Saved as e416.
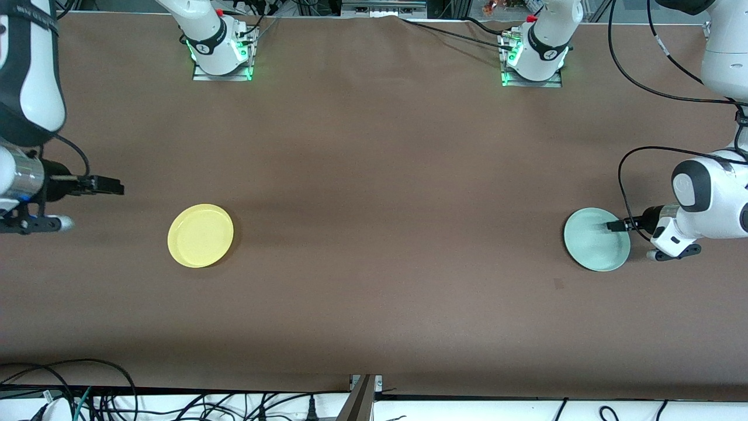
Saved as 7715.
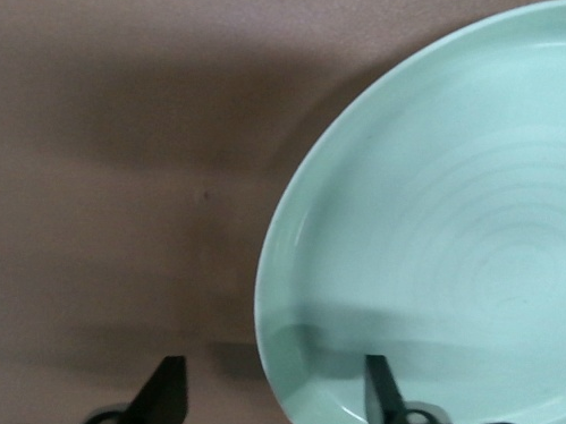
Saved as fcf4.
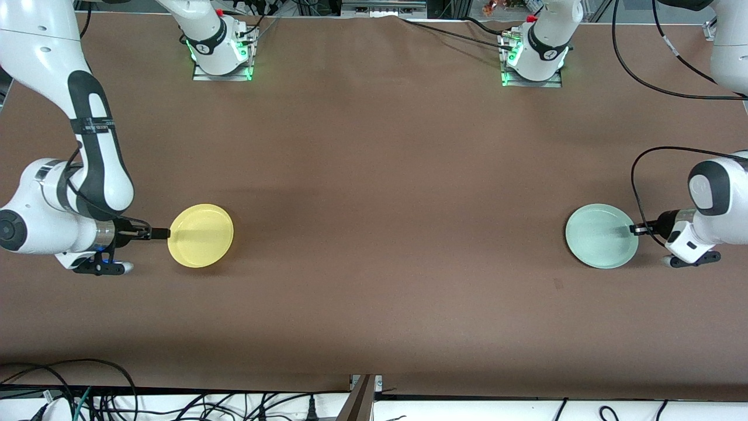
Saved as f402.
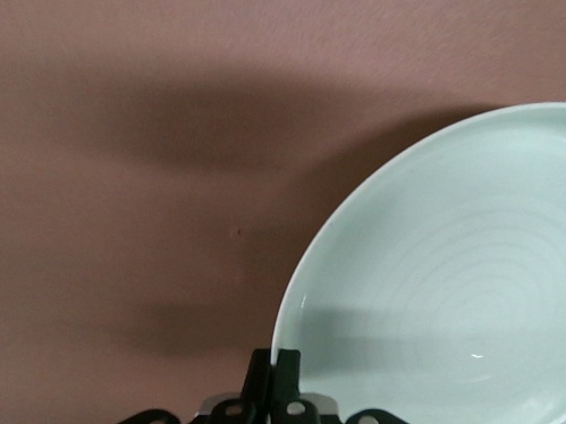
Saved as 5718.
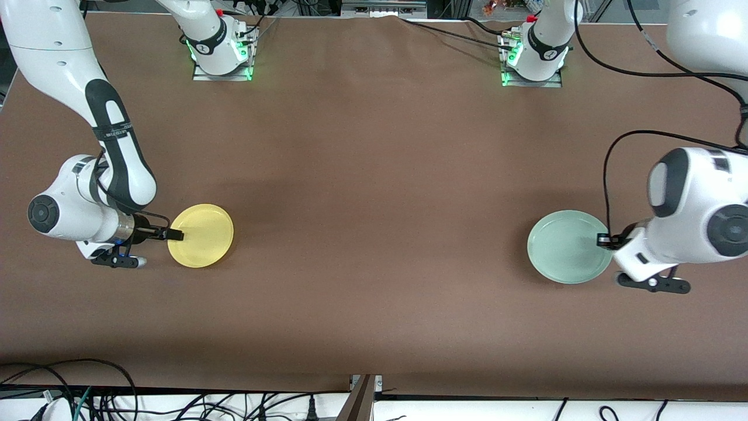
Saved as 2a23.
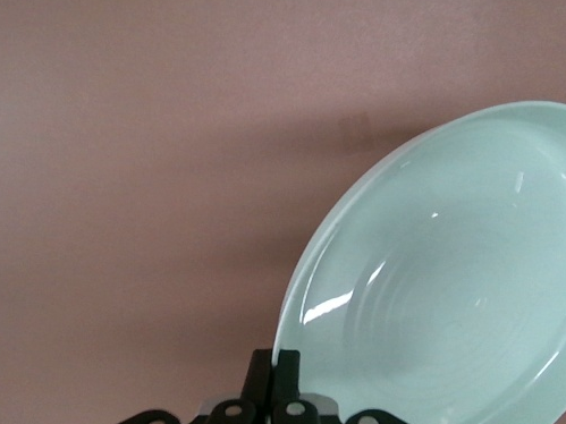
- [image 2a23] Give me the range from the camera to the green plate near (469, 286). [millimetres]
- 181 mm
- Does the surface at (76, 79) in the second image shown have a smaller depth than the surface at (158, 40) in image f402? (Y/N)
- Y
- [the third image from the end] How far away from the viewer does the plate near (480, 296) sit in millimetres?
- 182 mm
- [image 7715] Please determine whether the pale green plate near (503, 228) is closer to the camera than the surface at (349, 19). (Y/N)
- N
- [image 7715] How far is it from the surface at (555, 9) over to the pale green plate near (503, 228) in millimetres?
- 68 mm
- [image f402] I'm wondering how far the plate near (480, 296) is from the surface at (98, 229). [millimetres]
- 159 mm
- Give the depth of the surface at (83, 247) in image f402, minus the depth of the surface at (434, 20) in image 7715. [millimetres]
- 56 mm
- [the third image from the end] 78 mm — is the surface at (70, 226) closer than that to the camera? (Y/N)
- N
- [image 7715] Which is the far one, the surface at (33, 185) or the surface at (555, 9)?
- The surface at (33, 185)
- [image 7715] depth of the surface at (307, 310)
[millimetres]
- 154 mm
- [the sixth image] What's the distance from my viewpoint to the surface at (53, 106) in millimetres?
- 367 mm
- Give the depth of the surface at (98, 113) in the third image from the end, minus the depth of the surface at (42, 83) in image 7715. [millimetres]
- 33 mm
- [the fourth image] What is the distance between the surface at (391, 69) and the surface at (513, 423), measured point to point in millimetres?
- 171 mm
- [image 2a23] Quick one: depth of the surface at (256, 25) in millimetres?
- 319 mm
